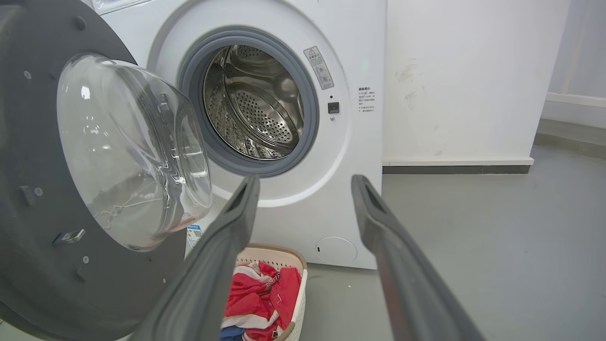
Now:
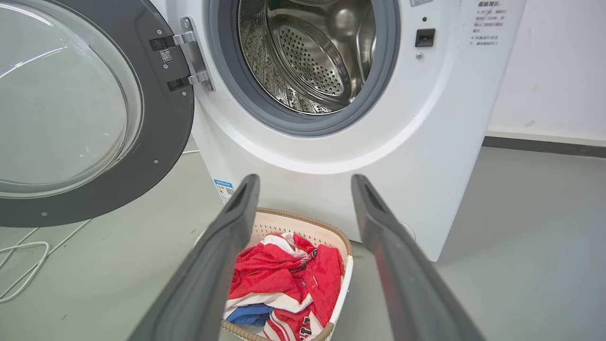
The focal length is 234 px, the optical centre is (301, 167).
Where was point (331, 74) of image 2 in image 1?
[281, 125]
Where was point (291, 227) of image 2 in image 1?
[256, 256]
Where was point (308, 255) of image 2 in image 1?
[273, 279]
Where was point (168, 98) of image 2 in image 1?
hidden
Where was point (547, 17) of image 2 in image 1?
[433, 77]
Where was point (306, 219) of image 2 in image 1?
[268, 246]
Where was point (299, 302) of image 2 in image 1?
[267, 319]
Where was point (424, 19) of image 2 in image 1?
[331, 96]
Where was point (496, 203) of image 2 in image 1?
[421, 218]
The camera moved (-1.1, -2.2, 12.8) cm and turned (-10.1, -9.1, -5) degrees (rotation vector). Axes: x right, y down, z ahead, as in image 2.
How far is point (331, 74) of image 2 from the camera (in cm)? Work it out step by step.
Match in image 1: (281, 125)
Lens distortion: small
Without the rotation = (281, 125) rotated by (10.1, 9.1, 5) degrees = (324, 80)
Shift in x = 324 - 331 = -7 px, too small to triangulate
Depth ≈ 75.5 cm
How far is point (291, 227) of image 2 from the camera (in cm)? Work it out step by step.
Match in image 1: (256, 256)
Lens distortion: small
Without the rotation = (256, 256) rotated by (10.1, 9.1, 5) degrees = (290, 208)
Shift in y = 208 - 227 = -19 px
Pixels from centre = 208 - 167 = 41 px
Depth = (focal length · move down - pixels from centre · move ahead) / shift = (234 · (-2.2) - 41 · 12.8) / (-19) = (-514.8 - 524.8) / (-19) = -1039.6 / (-19) = 54.7 cm
